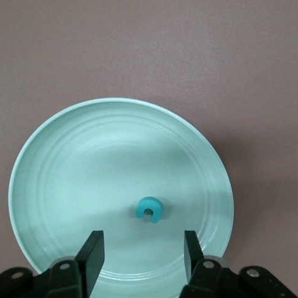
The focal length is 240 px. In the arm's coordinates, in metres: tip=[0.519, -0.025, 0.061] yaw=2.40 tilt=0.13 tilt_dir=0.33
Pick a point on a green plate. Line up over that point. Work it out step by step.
Green plate: at (83, 187)
Spot straight below the gripper: (150, 206)
Error right in the picture ~ -0.065 m
Error up in the picture ~ 0.016 m
Picture right, in the arm's axes = (cos(yaw), sin(yaw)) = (cos(2.40), sin(2.40)) = (-0.737, 0.675)
Picture up, in the arm's axes = (-sin(yaw), cos(yaw)) = (-0.675, -0.737)
Move = error right * picture right + error up * picture up = -0.065 * (-0.737, 0.675) + 0.016 * (-0.675, -0.737) = (0.037, -0.056) m
Target = tip + move = (0.519, -0.025) + (0.037, -0.056) = (0.556, -0.081) m
Length of the move = sqrt(0.037**2 + (-0.056)**2) = 0.067 m
Lined up already (within 0.02 m)? 0.067 >= 0.02, so no
